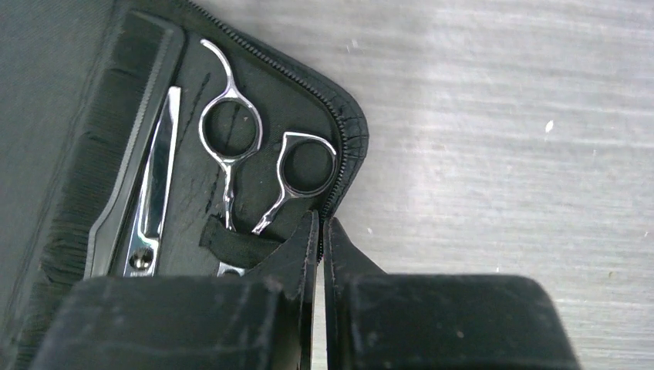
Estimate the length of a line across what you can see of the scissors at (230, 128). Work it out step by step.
Actual size ≈ 6.9 cm
Opposite edges: (227, 229), (232, 72)
Apparent size = √((232 − 227)² + (229 − 72)²) = 157 px
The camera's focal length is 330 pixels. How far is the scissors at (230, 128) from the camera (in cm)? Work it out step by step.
Depth = focal length × actual size / apparent size = 330 × 6.9 / 157 = 14.5 cm
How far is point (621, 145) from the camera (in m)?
0.151
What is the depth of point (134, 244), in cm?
15.5
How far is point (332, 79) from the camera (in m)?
0.136
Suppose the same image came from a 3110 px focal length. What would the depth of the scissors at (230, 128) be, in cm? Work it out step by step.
Depth = focal length × actual size / apparent size = 3110 × 6.9 / 157 = 136.7 cm
